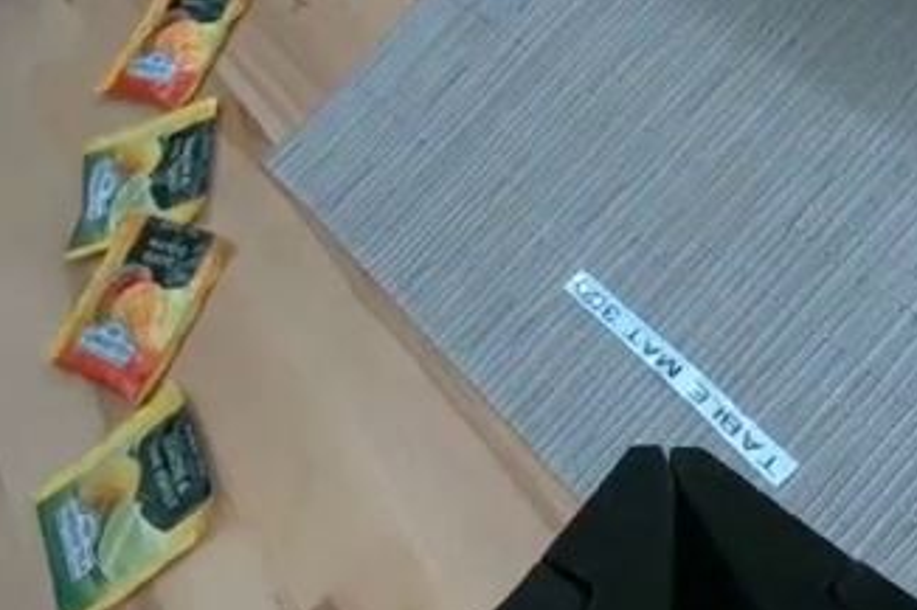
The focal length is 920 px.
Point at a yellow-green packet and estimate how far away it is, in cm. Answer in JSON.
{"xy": [122, 507], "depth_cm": 34.2}
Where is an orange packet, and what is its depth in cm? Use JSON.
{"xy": [130, 321], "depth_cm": 37.8}
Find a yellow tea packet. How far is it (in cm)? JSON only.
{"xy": [147, 164], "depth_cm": 41.6}
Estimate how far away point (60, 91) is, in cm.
47.8
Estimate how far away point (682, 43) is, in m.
0.332
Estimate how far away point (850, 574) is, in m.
0.072
